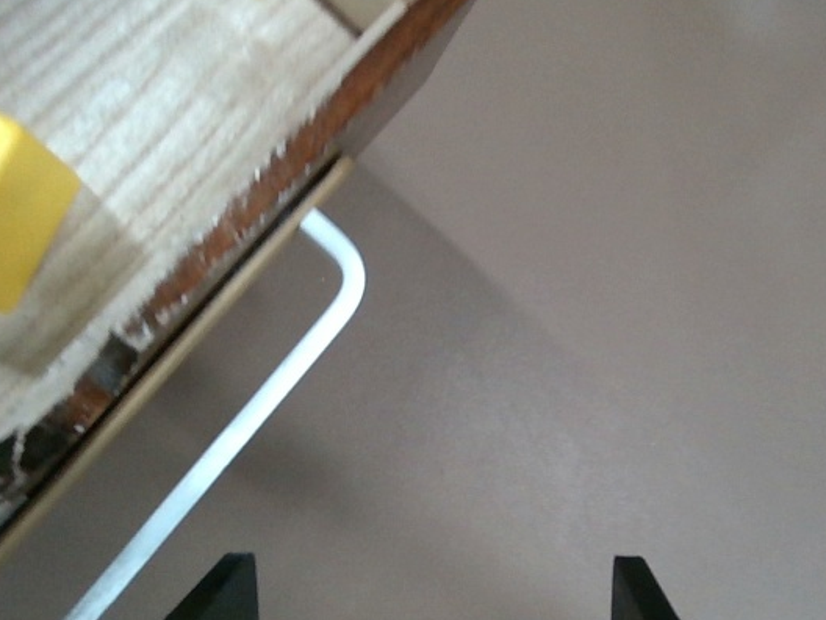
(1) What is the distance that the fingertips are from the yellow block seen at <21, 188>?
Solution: 15.2 cm.
